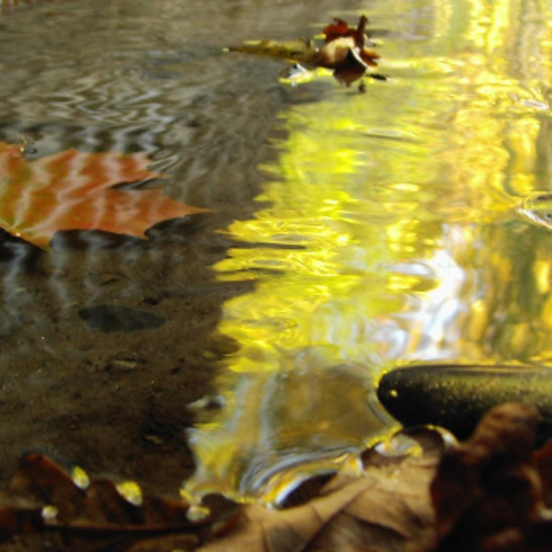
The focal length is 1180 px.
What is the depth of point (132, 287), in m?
0.412
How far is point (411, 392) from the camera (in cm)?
34.7
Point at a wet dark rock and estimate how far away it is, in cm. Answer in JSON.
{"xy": [119, 319], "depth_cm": 39.5}
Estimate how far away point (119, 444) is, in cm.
34.3
